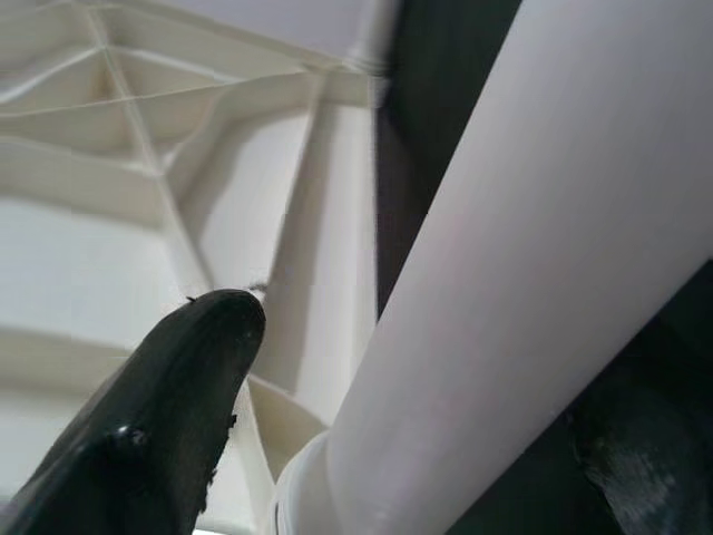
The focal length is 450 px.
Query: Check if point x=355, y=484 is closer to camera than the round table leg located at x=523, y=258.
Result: no
